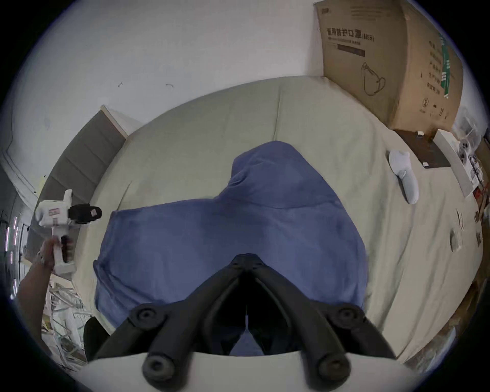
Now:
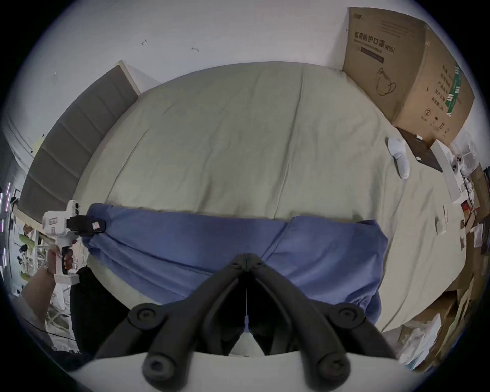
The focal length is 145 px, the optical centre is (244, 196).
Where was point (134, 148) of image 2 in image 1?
[120, 204]
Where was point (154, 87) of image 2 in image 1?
[140, 126]
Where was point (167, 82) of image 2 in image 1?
[151, 120]
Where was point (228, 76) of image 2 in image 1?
[204, 108]
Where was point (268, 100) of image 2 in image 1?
[242, 134]
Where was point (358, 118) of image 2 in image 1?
[351, 132]
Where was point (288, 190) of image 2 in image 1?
hidden
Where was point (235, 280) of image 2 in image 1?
on the gripper
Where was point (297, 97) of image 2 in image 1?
[275, 122]
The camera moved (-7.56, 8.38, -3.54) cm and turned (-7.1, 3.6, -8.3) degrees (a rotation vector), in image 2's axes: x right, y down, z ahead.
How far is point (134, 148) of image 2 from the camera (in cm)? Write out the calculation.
Match in image 1: (120, 204)
Lens distortion: too large to triangulate
Estimated depth ≈ 39.0 cm
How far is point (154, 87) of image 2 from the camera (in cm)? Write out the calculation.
Match in image 1: (140, 126)
Lens distortion: too large to triangulate
Estimated depth ≈ 76.9 cm
